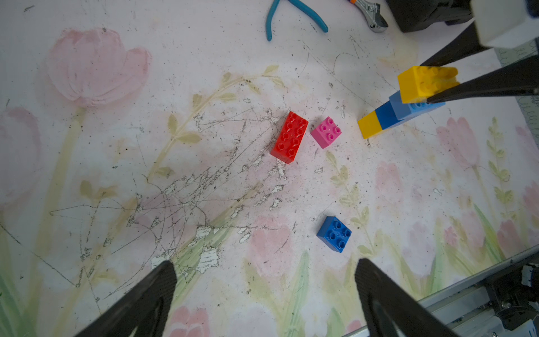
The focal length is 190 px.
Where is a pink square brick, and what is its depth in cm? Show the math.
Location: (326, 132)
Edge pixels: (317, 141), (335, 124)
Apparent size = sqrt((335 - 317)^2 + (141 - 124)^2) = 25 px
True size: about 3.7 cm
Distance from the camera = focal length * true size / apparent size = 190 * 3.7 / 25 = 28.1 cm
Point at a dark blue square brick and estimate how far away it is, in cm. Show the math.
Location: (334, 233)
Edge pixels: (327, 245), (341, 222)
Apparent size = sqrt((341 - 327)^2 + (245 - 222)^2) = 27 px
True size: about 3.4 cm
Distance from the camera = focal length * true size / apparent size = 190 * 3.4 / 27 = 23.9 cm
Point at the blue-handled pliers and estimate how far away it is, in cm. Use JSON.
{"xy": [321, 21], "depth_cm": 33.9}
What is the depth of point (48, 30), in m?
0.234
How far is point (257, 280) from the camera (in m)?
0.231
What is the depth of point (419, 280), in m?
0.287
